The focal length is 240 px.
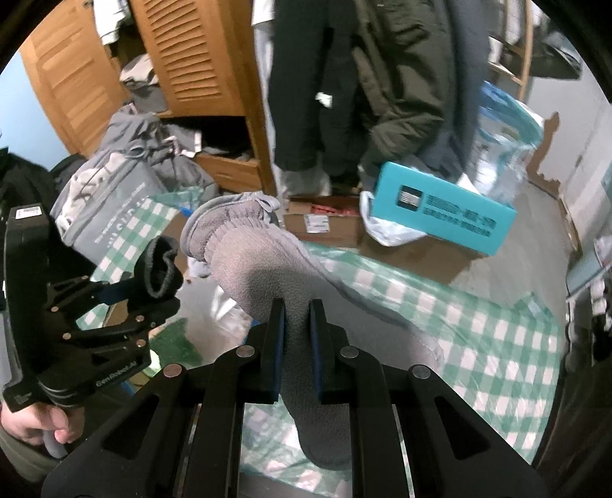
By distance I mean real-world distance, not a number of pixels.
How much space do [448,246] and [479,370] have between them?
316 millimetres

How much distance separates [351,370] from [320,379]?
0.011 meters

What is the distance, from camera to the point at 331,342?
8.6 centimetres

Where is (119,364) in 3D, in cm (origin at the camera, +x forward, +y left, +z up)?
(10.0, 10.7, -7.1)

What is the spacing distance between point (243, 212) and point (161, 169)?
35.62 inches

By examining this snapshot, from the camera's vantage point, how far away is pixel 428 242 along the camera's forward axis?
0.513 metres

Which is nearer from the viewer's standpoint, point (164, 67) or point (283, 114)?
point (283, 114)

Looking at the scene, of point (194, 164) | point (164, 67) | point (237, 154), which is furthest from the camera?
point (237, 154)

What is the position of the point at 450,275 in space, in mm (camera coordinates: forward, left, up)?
(615, -475, -85)

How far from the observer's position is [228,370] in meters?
0.068

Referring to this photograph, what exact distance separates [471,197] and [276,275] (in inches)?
18.50

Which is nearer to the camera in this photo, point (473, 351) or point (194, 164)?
point (473, 351)

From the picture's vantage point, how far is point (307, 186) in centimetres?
83.5

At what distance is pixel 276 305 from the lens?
112 millimetres

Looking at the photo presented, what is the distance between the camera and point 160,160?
826mm

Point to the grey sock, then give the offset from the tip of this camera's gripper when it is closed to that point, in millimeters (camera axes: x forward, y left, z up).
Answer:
(275, 284), offset (0, 13, 17)

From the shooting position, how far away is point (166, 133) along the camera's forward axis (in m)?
0.838

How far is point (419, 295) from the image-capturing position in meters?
0.356
